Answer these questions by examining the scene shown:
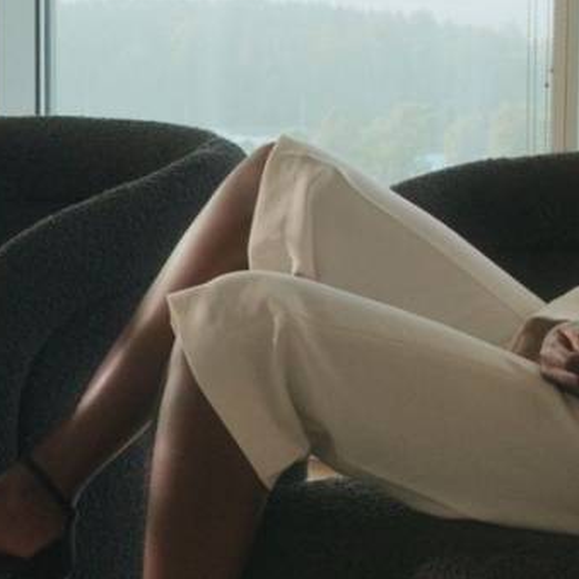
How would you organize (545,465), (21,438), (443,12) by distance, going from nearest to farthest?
(545,465) < (21,438) < (443,12)

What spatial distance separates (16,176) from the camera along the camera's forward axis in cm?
301

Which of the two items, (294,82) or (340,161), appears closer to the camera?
(340,161)

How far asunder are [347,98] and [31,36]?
1.14 m

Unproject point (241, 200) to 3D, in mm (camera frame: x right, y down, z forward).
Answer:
(-52, -98, 2376)

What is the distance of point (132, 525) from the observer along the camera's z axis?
2.76 metres

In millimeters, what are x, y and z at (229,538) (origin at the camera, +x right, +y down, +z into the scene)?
(-59, 248, 2146)

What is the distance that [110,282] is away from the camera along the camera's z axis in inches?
103

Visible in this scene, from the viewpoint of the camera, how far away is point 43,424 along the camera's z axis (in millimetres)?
2626

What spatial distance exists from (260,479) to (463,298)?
1.22ft

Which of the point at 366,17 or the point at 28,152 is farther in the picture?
the point at 366,17

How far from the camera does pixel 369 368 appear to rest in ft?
6.93

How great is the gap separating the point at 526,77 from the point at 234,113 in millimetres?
1028

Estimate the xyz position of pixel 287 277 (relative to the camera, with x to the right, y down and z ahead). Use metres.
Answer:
(0.00, -0.01, 2.14)

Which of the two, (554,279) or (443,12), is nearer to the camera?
(554,279)

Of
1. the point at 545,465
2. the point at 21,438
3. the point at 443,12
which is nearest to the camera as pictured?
the point at 545,465

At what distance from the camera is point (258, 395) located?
6.93 feet

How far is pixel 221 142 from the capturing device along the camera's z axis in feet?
9.18

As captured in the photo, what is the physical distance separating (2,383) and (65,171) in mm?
508

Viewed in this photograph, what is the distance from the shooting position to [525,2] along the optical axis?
436 centimetres

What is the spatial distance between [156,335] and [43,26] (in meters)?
3.44

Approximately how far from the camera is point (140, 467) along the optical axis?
9.04ft

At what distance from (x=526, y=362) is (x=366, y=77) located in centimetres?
269
